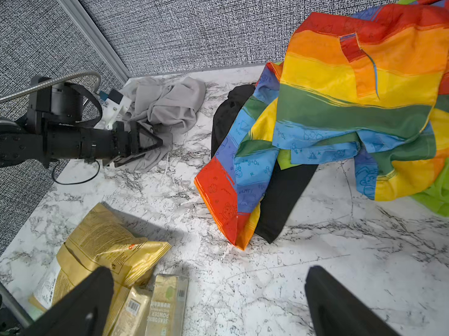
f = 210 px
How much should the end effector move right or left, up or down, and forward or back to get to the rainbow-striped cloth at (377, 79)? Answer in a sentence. The move is 9.3 in to the right, 2.1 in up and 9.4 in forward.
